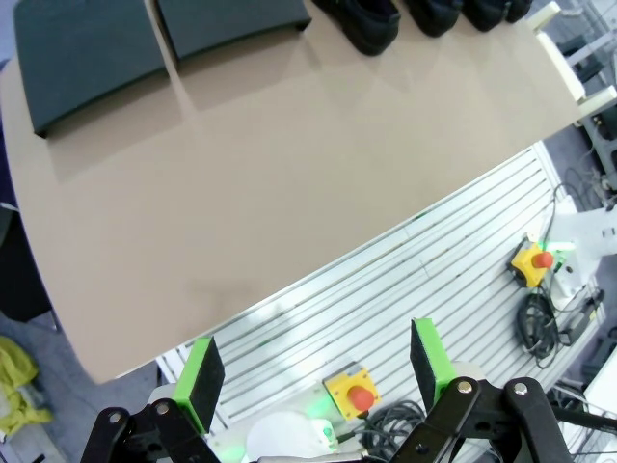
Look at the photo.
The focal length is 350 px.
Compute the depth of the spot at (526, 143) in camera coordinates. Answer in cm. 61.5 centimeters
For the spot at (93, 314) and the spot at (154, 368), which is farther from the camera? The spot at (154, 368)
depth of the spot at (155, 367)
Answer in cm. 122.2 centimeters
